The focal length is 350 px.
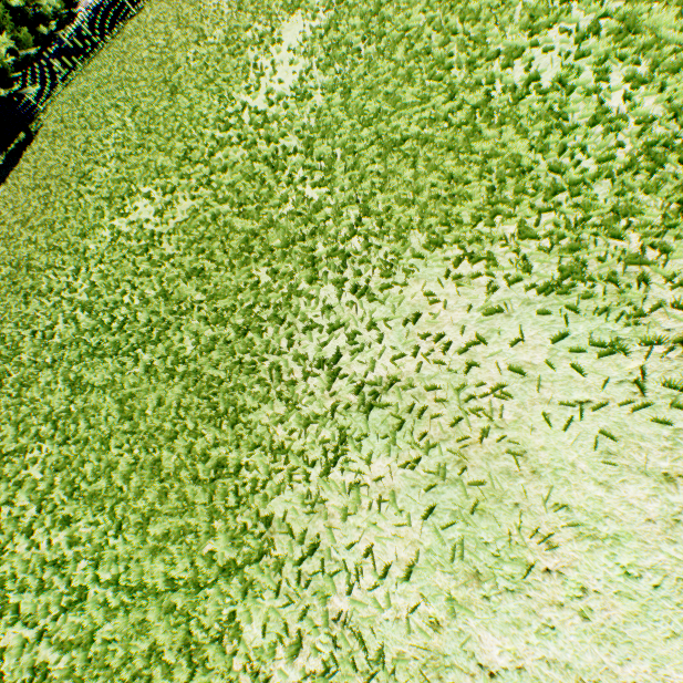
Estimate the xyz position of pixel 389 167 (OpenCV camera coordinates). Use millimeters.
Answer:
(473, -1726, 3537)

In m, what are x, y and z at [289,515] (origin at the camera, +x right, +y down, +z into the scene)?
(-0.37, 1.24, 2.52)

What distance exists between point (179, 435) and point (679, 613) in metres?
3.49

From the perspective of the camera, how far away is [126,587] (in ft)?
9.37

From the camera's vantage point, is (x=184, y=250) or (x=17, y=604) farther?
(x=184, y=250)

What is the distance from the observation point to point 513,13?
3.66 m

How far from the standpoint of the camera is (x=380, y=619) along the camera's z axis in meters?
1.99

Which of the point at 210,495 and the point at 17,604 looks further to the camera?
the point at 17,604

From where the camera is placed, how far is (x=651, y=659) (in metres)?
1.47

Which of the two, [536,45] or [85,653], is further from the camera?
[536,45]

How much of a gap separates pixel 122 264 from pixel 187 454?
3929 mm

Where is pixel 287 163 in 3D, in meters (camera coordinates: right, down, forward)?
(-0.69, -2.26, 4.51)

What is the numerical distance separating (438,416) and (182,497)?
2.27m

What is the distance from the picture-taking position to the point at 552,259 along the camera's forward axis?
240cm

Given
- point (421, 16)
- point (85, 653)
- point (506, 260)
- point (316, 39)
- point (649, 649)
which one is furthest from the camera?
point (316, 39)

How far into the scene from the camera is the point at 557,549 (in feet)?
5.77

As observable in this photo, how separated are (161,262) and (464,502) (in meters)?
4.86

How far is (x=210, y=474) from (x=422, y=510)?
1.84 m

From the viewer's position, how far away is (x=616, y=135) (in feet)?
8.32

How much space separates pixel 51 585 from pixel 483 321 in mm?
4529

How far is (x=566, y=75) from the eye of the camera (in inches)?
117

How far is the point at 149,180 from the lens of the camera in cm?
661

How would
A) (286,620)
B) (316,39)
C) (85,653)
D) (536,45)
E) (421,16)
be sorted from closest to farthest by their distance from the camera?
(286,620)
(85,653)
(536,45)
(421,16)
(316,39)
